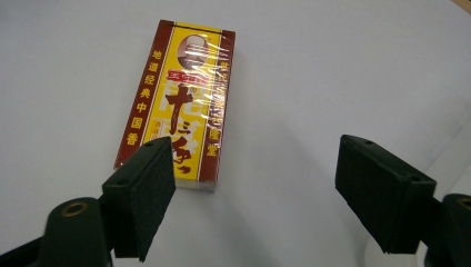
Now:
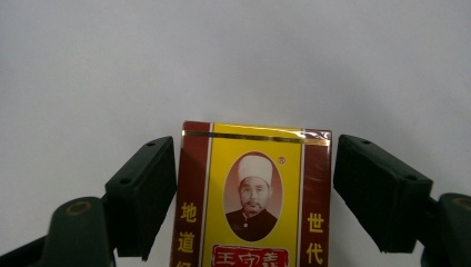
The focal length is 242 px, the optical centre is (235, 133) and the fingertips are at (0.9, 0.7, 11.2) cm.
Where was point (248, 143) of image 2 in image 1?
[193, 31]
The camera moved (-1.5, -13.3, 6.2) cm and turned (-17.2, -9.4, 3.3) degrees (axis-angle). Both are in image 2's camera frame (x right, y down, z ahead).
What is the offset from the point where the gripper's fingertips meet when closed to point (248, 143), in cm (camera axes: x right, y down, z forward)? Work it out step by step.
Match in image 1: (193, 31)
Lens distortion: small
With the camera's turn undone = (193, 31) rotated by (17.2, 9.4, -3.3) degrees = (220, -65)
Shift in y = -65 - 143 = -208 px
Pixels from centre = -65 - 133 = -198 px
Depth = (focal length * move down - pixels from centre * move ahead) / shift = (242 * (-13.3) - (-198) * 6.2) / (-208) = (-3218.6 - (-1227.6)) / (-208) = -1991 / (-208) = 9.6 cm
Right of the camera = (x - centre x) * depth / focal length = (248 - 235) * 9.6 / 242 = 0.5 cm
Down from the camera = (y - centre y) * depth / focal length = (143 - 133) * 9.6 / 242 = 0.4 cm
Offset = (right, down, depth) - fingertips = (0.5, 0.4, 9.6) - (0.9, 0.7, 11.2) = (-0.4, -0.3, -1.6) cm
Is that point where the fingertips would close? yes
